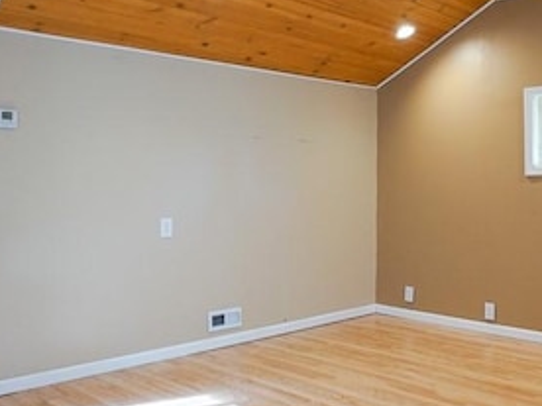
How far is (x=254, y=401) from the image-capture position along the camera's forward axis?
3.91 meters

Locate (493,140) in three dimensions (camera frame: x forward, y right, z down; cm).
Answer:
(541, 196, -55)

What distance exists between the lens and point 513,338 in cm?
525

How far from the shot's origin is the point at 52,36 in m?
4.31

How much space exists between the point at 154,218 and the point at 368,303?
8.54 ft

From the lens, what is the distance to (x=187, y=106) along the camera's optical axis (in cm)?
498

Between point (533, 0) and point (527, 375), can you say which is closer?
point (527, 375)

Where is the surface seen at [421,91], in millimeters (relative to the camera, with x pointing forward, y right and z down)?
(5996, 1456, -1077)

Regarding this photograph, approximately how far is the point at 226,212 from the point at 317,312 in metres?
1.42

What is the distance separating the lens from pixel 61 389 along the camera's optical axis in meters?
4.22

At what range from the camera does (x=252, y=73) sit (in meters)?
5.38

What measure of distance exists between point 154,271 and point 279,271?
49.1 inches

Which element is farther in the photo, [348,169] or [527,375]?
[348,169]

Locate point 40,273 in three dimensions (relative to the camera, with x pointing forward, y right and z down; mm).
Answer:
(4270, -1477, 458)

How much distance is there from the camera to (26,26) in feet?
13.7

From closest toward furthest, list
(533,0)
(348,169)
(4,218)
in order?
(4,218), (533,0), (348,169)

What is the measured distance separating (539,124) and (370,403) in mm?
2830

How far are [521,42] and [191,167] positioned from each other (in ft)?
9.74

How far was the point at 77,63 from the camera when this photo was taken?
4430 mm

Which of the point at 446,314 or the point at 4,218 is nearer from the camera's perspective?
the point at 4,218

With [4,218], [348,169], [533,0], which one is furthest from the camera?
[348,169]

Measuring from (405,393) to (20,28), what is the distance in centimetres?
337

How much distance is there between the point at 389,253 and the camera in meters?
6.29
